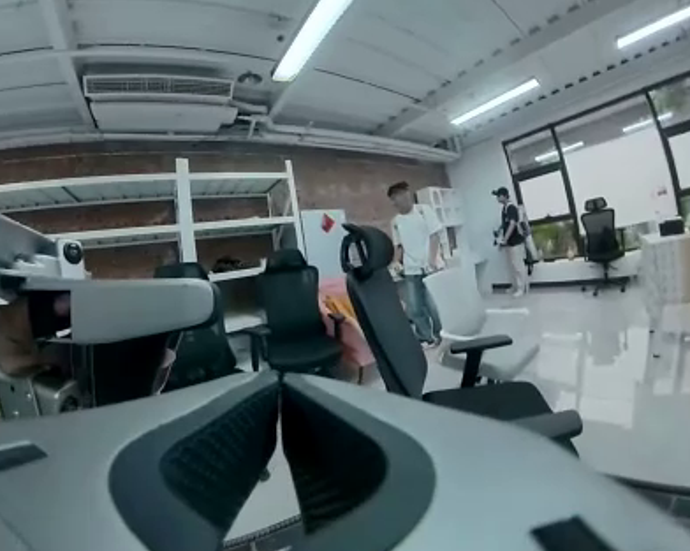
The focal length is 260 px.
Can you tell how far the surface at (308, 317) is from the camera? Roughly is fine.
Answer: The depth is 196cm.
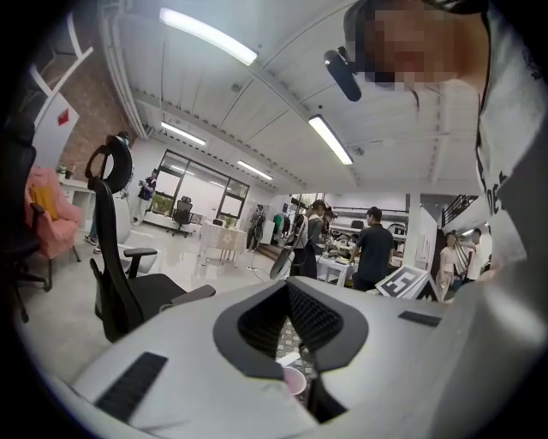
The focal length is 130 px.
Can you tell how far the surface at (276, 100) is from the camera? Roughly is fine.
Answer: The depth is 154cm.
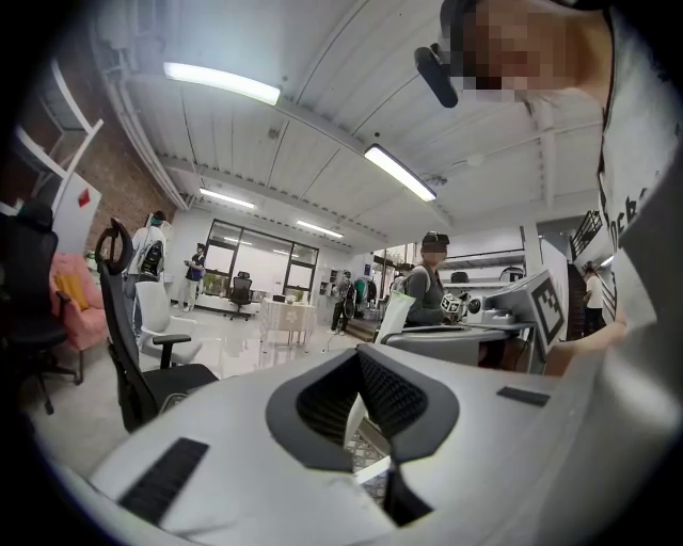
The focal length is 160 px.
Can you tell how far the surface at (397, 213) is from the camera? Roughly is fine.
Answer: The depth is 311cm.
